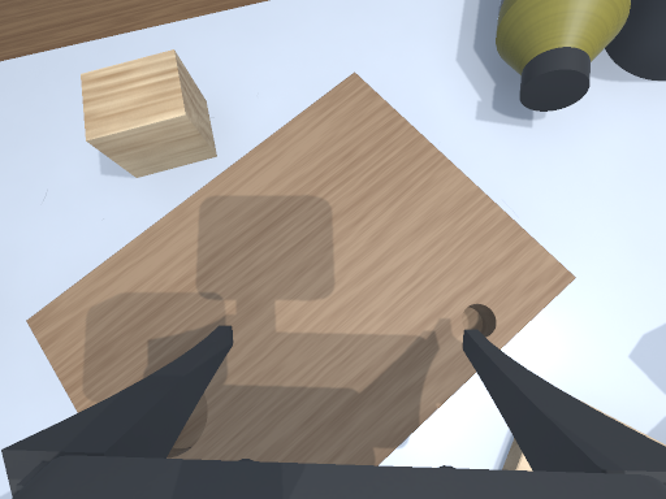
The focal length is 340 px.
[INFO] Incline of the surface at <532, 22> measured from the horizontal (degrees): 61 deg
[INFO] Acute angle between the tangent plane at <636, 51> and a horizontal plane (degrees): 83 deg
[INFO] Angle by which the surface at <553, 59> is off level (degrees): 29 deg
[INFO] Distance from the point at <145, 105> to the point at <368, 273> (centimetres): 14.1 cm
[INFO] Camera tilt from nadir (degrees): 15 deg
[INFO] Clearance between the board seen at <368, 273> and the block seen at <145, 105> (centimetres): 2.3 cm
